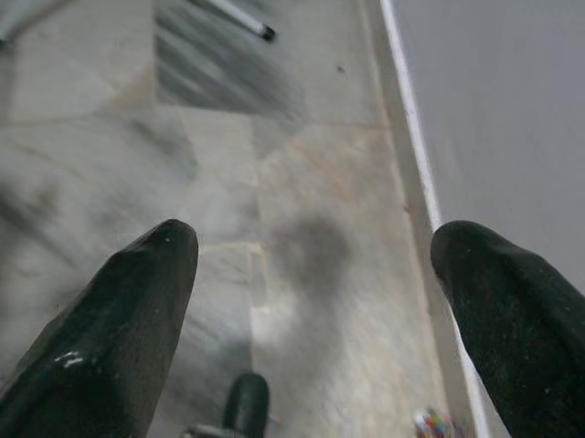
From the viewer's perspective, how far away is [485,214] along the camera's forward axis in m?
0.514

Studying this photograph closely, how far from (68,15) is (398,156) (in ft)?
2.757

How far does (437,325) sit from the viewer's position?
0.658 meters

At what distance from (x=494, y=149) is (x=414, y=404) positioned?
45.0 centimetres

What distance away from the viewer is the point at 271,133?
31.35 inches

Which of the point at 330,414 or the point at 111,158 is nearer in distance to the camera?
the point at 330,414

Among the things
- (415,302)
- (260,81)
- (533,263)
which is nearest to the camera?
(533,263)

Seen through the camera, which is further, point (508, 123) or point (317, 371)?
point (317, 371)

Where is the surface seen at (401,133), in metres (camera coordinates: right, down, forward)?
(0.229, -0.171, 0.758)

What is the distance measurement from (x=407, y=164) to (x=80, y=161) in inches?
27.21

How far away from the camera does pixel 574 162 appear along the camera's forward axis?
1.196ft

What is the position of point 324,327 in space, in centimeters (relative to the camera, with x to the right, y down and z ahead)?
(6.2, 20.4, 67.4)

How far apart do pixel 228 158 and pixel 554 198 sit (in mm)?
571

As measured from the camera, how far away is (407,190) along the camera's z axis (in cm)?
74.8

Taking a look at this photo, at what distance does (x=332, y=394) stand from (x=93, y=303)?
65.9cm

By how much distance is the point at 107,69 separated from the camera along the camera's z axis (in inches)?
32.97

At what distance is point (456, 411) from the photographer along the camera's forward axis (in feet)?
2.003

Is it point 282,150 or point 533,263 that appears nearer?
point 533,263

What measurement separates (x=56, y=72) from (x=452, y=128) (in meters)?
0.857

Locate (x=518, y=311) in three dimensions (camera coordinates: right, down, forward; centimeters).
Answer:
(4.1, 1.7, 6.5)

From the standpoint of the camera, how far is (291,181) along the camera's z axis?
761mm

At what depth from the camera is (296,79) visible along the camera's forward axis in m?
0.839

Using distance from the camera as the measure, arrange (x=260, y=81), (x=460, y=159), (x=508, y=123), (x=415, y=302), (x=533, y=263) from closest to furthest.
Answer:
(x=533, y=263), (x=508, y=123), (x=460, y=159), (x=415, y=302), (x=260, y=81)
